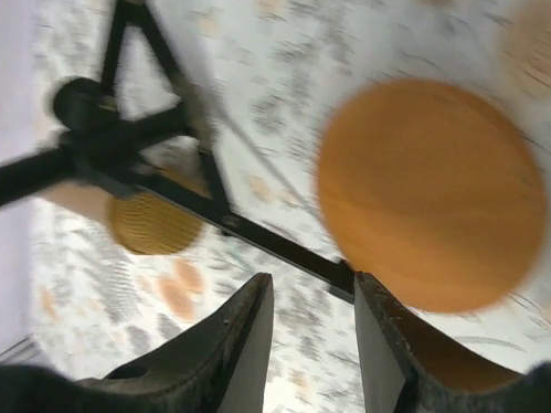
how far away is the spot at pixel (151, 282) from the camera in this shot Its depth is about 37.8 centimetres.
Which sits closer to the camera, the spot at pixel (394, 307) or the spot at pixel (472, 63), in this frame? It's the spot at pixel (394, 307).
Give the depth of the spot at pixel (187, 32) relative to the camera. 22.1 centimetres or so.
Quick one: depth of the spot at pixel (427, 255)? Its depth is about 17.4 centimetres.
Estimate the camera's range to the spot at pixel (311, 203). About 21.3 centimetres from the camera.
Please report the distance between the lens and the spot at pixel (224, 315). The camera is 10.6 centimetres from the spot at pixel (224, 315).
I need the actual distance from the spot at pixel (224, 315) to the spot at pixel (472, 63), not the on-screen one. It's about 10.1 centimetres.
